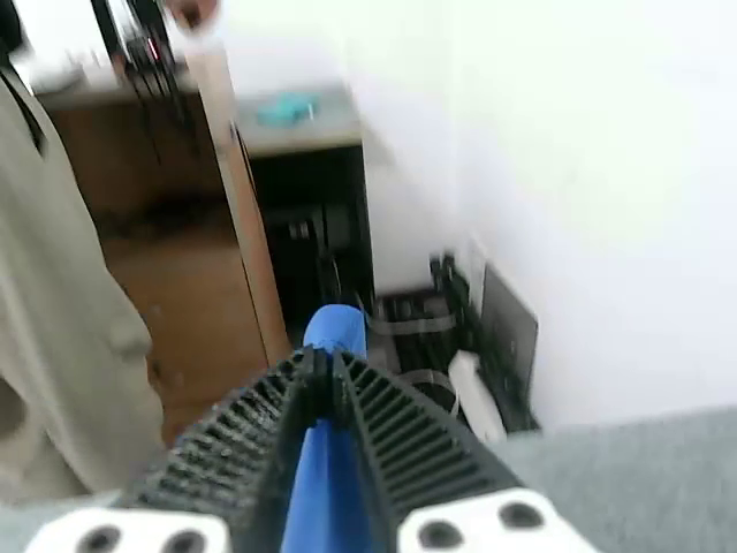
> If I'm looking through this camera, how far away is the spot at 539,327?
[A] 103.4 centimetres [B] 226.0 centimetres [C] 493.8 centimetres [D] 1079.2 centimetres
[A]
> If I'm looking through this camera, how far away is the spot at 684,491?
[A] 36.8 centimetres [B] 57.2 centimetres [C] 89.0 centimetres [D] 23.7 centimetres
[A]
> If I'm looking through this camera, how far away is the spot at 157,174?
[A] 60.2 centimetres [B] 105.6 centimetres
[B]
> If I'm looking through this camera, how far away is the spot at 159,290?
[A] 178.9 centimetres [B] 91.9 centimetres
[B]
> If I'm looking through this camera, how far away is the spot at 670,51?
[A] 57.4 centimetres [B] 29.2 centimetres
[A]
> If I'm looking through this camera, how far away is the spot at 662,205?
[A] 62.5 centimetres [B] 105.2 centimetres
[A]
